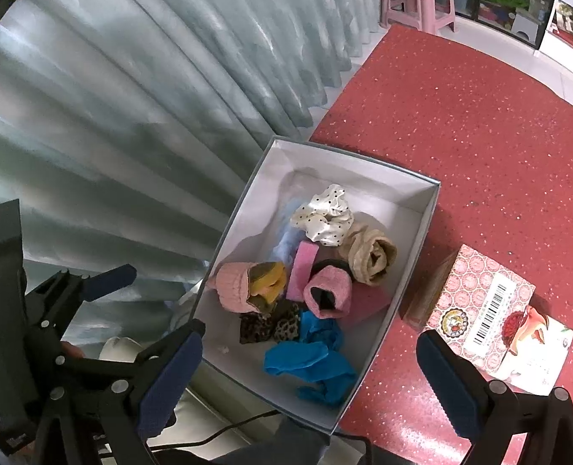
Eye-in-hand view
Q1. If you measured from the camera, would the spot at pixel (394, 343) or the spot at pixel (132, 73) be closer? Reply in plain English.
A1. The closer one is the spot at pixel (394, 343).

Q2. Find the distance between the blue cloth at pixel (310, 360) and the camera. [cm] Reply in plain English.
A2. The camera is 24.4 cm from the blue cloth at pixel (310, 360).

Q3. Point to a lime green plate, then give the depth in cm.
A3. This image doesn't seem to have a lime green plate in it.

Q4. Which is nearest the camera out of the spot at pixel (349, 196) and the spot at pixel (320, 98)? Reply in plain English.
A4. The spot at pixel (349, 196) sits closer.

